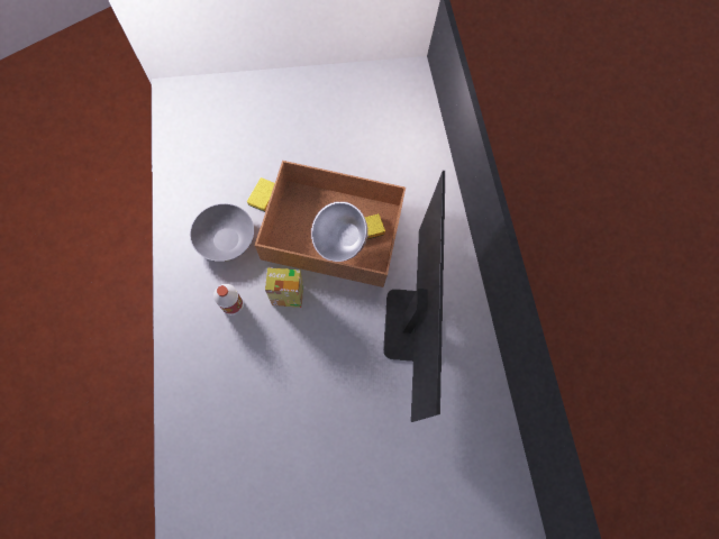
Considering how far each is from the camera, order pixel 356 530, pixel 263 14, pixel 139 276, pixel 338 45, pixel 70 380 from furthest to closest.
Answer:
pixel 139 276 > pixel 70 380 > pixel 338 45 > pixel 263 14 > pixel 356 530

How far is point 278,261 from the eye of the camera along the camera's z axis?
1.504 meters

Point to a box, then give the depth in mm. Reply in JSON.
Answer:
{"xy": [284, 286], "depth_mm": 1337}

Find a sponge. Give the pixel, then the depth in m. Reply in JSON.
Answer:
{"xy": [261, 194], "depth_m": 1.579}

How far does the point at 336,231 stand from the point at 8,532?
1873mm

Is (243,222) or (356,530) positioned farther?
(243,222)

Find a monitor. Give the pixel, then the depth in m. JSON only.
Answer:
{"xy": [421, 313], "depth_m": 1.246}

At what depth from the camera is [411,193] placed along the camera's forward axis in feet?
5.375

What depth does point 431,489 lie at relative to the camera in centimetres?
132.6

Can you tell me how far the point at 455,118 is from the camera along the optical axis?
5.269 feet

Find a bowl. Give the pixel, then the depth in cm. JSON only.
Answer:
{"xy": [221, 233], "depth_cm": 155.1}

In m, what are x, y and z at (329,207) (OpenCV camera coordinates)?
(-0.089, -0.187, 1.445)

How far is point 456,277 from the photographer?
1542mm

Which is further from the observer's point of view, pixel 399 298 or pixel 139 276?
pixel 139 276

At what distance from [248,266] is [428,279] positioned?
23.61 inches

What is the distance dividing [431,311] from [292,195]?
27.70 inches

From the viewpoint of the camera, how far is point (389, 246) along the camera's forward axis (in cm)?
156.4

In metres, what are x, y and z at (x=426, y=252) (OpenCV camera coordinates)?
(0.182, -0.047, 1.314)

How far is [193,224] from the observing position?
149.5cm

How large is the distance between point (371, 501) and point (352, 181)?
941mm

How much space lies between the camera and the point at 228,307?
54.47 inches
